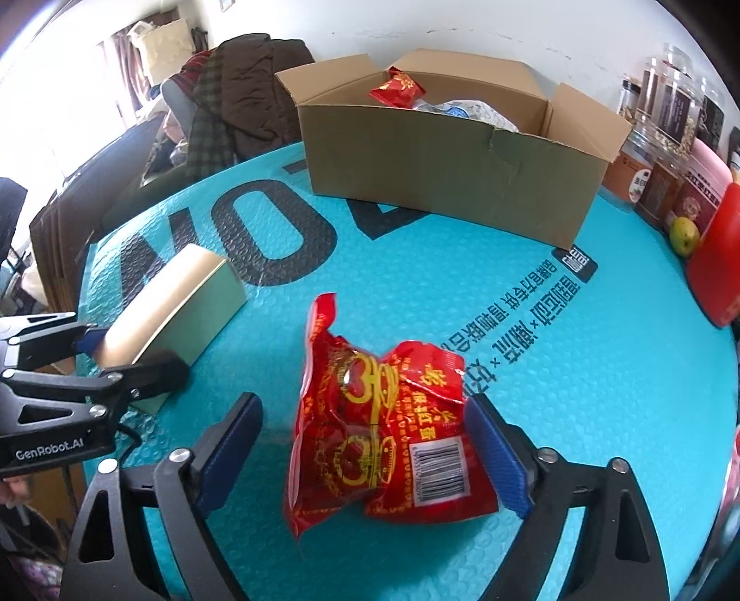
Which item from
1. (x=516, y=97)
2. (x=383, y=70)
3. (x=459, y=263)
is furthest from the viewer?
(x=383, y=70)

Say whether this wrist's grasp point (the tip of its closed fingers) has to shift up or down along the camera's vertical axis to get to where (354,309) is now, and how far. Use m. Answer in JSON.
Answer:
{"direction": "up", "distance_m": 0.040}

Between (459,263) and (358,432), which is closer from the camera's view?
(358,432)

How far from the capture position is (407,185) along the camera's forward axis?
7.75 inches

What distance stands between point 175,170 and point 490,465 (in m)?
1.04

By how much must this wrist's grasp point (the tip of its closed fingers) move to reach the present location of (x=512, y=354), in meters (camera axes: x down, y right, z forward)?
(-0.015, 0.079, 0.010)

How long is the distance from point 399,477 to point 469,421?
34mm

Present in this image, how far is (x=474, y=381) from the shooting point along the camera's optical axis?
0.436ft

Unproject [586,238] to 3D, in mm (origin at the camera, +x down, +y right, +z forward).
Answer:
(-70, 202, 194)

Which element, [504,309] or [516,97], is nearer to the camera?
[504,309]

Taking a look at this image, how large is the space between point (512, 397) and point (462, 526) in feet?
0.22

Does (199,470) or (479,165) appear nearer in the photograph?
(199,470)

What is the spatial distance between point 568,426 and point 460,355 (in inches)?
2.89

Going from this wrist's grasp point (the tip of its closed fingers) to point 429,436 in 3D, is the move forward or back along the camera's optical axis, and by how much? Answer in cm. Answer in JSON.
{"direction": "back", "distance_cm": 2.6}

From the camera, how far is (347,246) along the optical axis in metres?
0.19

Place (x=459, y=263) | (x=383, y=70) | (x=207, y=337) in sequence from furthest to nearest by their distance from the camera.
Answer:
(x=383, y=70) → (x=459, y=263) → (x=207, y=337)

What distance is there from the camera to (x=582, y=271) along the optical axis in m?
0.17

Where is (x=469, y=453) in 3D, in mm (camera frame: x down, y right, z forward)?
(55, 42, 98)

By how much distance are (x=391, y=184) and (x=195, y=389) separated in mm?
194

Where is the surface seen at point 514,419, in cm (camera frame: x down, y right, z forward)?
(5.1, 7.4, 11.9)

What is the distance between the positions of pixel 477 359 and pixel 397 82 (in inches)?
10.73

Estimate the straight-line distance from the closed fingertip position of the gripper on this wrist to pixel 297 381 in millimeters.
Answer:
36

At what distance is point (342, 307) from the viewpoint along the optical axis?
16.3 centimetres

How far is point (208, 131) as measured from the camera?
53.6 centimetres

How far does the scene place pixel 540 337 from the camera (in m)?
0.14

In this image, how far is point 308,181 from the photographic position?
0.25 meters

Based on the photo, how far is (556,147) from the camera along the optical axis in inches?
4.86
